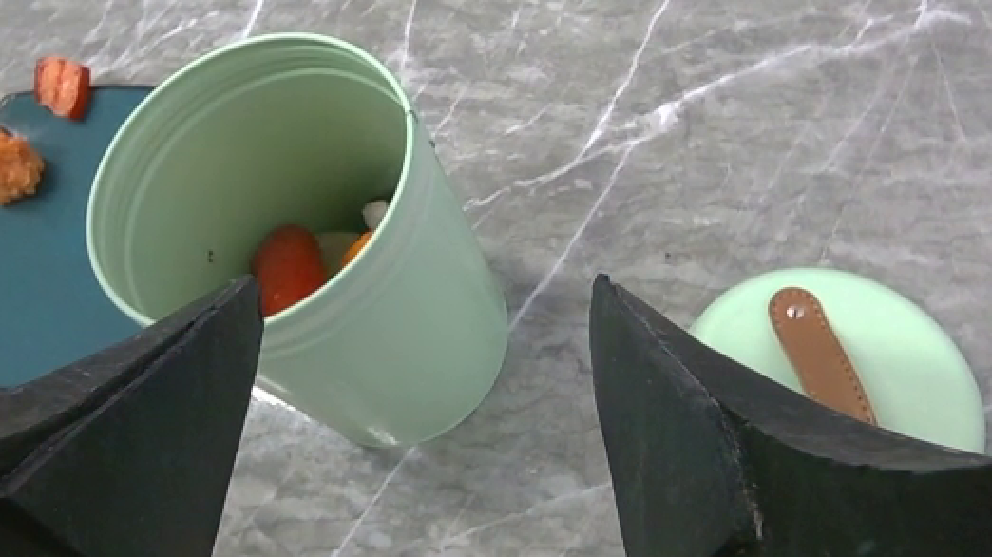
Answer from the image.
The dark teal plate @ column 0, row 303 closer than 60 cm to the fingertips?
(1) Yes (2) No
1
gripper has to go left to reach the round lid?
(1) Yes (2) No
2
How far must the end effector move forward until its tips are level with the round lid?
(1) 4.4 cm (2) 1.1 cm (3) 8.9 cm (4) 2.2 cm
1
